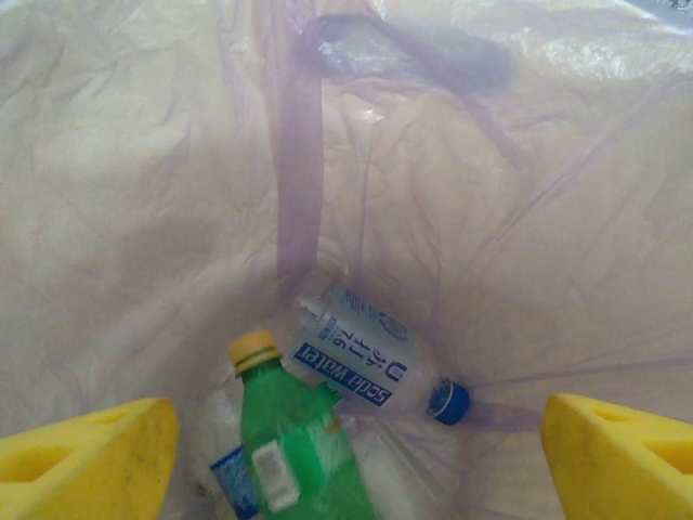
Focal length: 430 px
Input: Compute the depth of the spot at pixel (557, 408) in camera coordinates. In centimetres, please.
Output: 8.6
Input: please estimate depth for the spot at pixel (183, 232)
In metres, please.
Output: 0.190
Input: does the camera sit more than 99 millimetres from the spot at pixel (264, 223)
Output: yes
